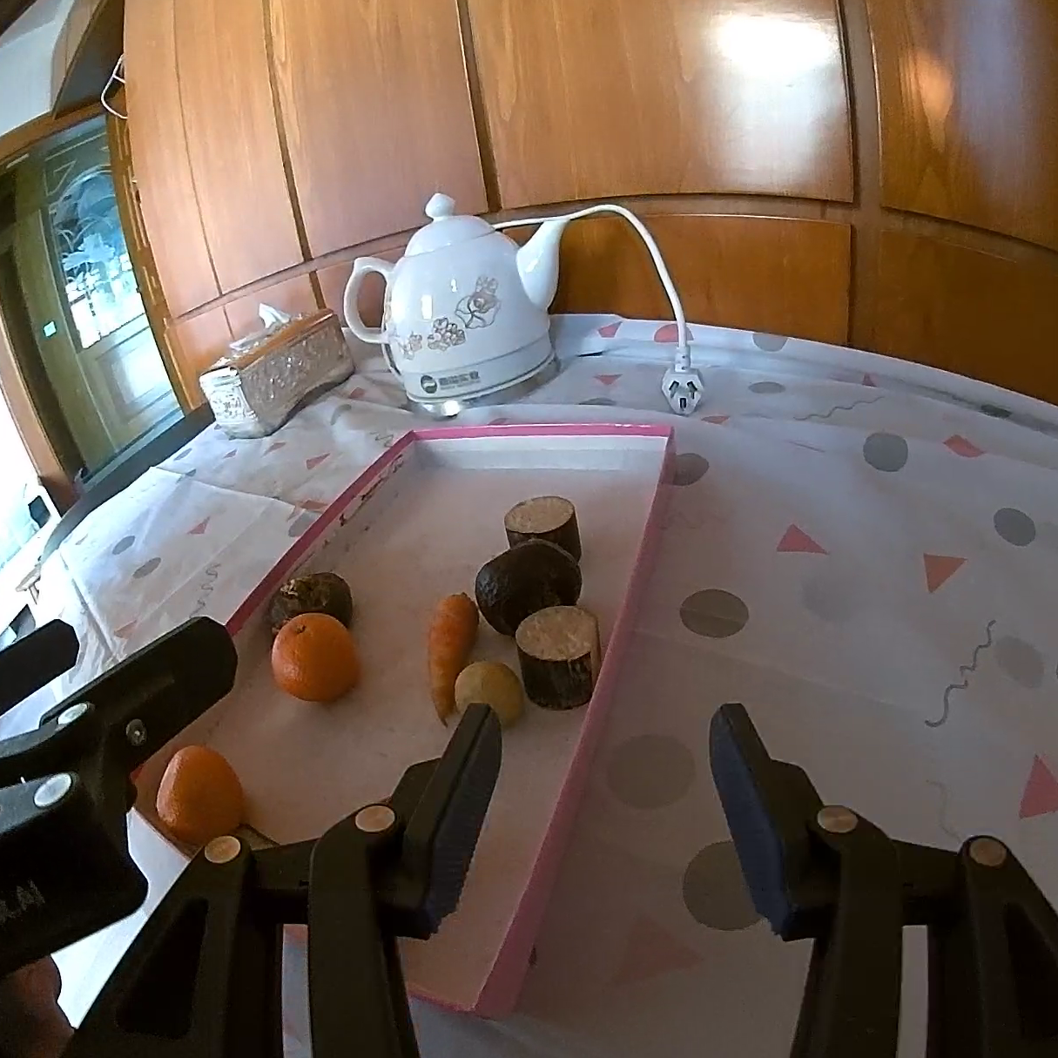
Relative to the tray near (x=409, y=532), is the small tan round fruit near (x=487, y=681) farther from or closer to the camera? closer
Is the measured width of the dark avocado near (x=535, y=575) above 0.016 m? Yes
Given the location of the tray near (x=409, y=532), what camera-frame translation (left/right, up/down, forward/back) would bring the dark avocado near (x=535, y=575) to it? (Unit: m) left: 0.087, up: 0.024, forward: 0.088
